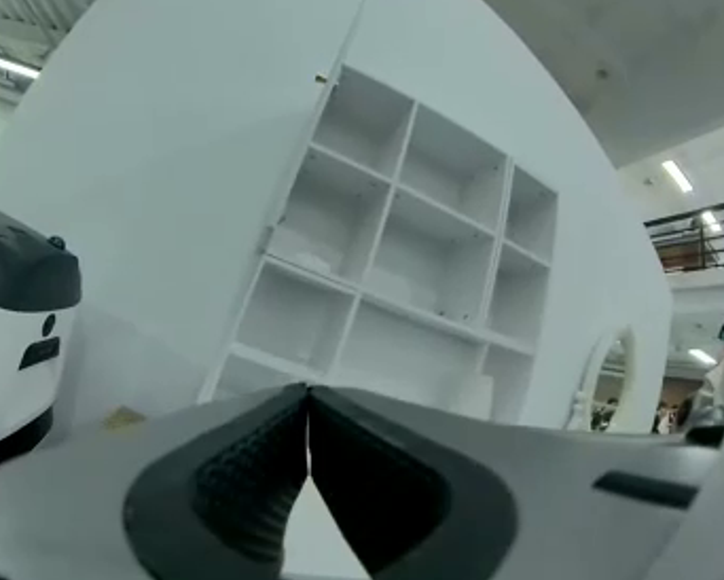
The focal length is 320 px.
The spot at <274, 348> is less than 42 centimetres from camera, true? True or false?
false
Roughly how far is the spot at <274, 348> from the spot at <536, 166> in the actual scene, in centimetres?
From the spot at <274, 348> to the spot at <536, 166> it is 149.3 centimetres.
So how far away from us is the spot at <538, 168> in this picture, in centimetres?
Seen from the camera, the spot at <538, 168> lies at a depth of 148.2 centimetres.
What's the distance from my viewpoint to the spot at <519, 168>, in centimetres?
The scene depth at the spot at <519, 168> is 108.3 centimetres.
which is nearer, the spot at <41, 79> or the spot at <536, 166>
Comparing how far the spot at <41, 79> and the spot at <536, 166> are from the camera, the nearer is the spot at <41, 79>.
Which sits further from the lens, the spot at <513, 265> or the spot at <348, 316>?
Of the spot at <348, 316> and the spot at <513, 265>, the more distant from the viewpoint is the spot at <513, 265>.
